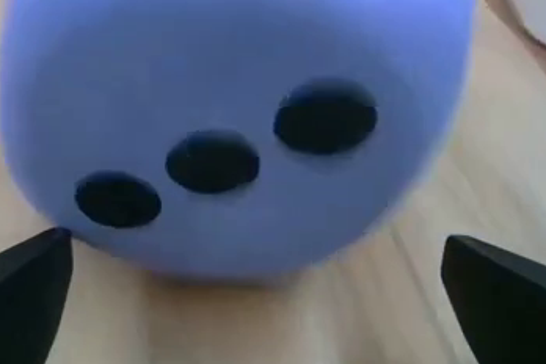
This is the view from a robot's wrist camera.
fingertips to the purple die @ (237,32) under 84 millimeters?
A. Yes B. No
A.

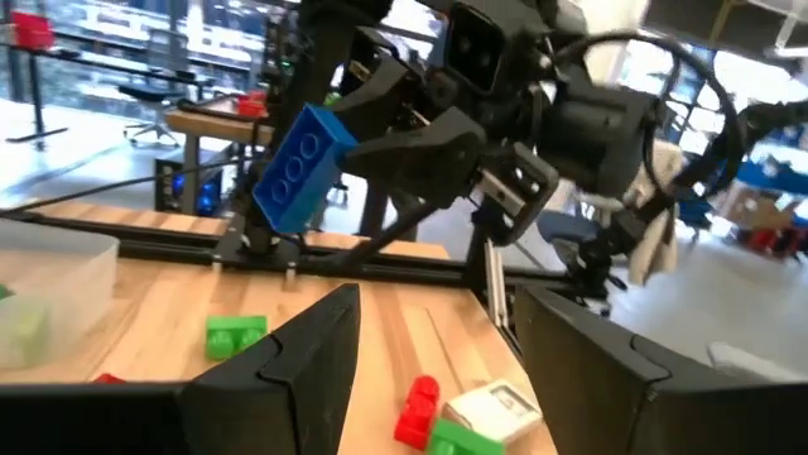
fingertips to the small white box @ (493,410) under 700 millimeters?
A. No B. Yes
B.

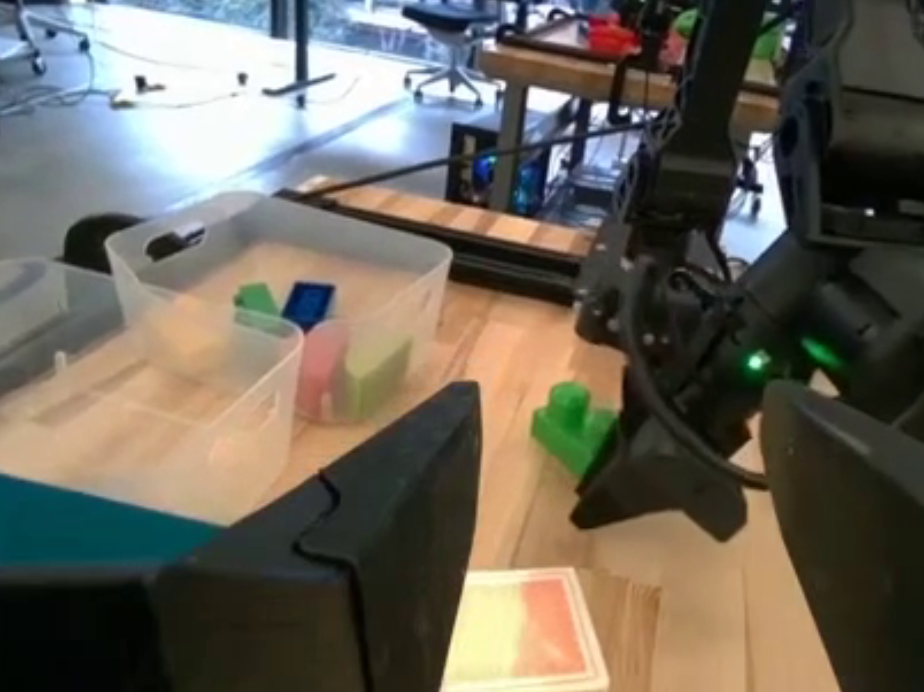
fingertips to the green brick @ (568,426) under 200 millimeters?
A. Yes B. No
B.

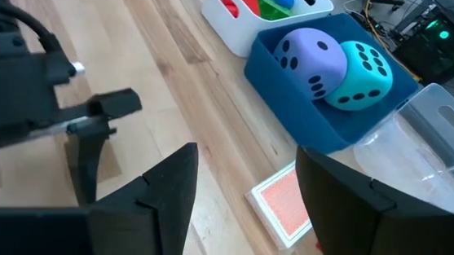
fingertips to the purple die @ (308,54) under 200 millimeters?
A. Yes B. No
B.

